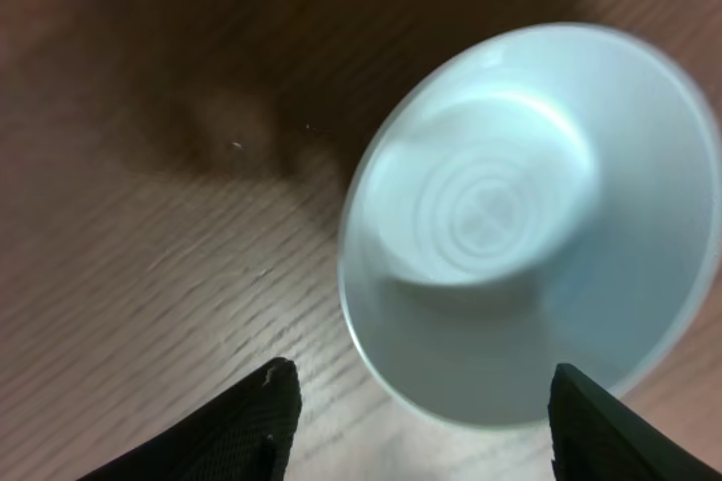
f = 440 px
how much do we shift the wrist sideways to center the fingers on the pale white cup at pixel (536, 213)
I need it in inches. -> From here, 1.7 in to the right.
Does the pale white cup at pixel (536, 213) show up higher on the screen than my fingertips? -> Yes.
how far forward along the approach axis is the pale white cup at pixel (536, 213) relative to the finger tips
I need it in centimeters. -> The pale white cup at pixel (536, 213): 8.2 cm.
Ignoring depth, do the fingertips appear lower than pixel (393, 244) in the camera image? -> Yes.
